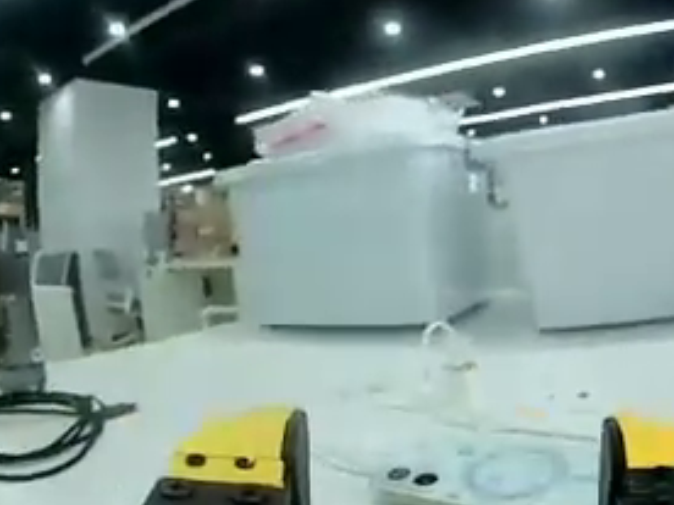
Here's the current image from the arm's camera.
depth of the surface at (340, 328) = 0.8 m
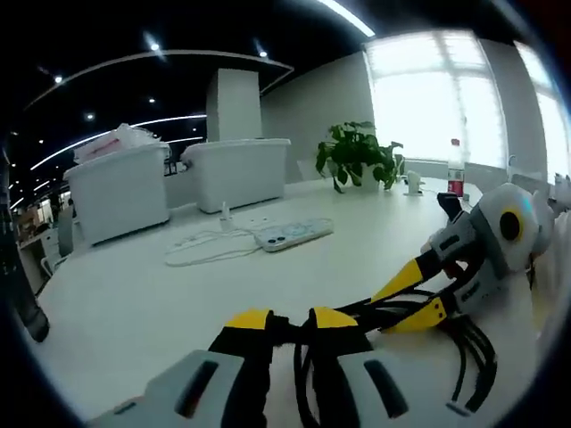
depth of the phone seen at (294, 235) = 0.3 m
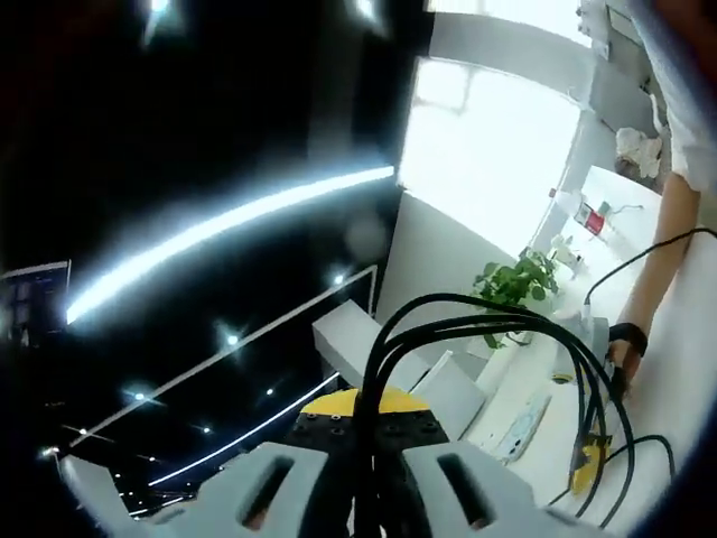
depth of the potted plant seen at (522, 280) = 0.7 m
